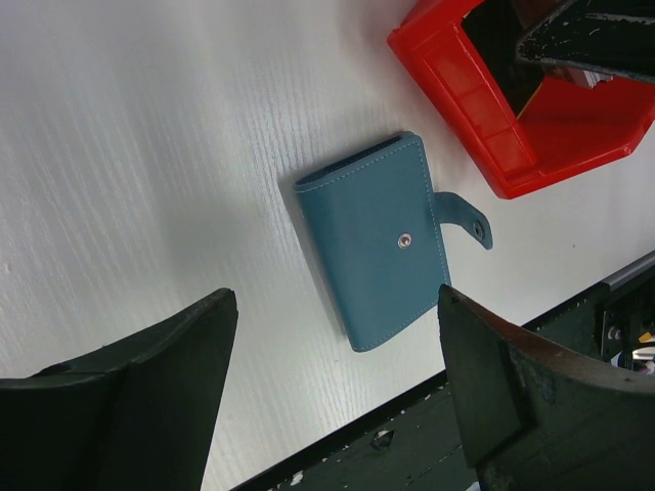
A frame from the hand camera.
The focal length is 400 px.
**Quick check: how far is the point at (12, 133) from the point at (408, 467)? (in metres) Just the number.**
0.312

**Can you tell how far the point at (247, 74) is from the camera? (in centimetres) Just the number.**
17.6

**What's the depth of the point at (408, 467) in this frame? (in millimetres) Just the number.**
299

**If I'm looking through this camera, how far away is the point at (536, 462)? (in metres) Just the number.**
0.074

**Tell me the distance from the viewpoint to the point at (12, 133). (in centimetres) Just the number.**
14.2

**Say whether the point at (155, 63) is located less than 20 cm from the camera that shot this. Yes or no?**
Yes.

